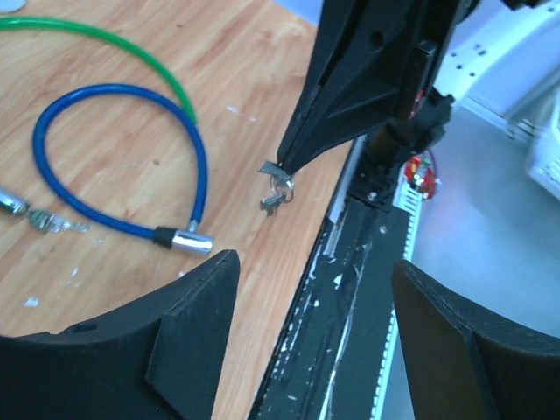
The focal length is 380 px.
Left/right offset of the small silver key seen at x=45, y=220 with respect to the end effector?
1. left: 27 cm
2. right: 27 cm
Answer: 1. left: 27 cm
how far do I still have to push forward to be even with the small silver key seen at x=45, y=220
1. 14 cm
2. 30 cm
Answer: 1. 14 cm
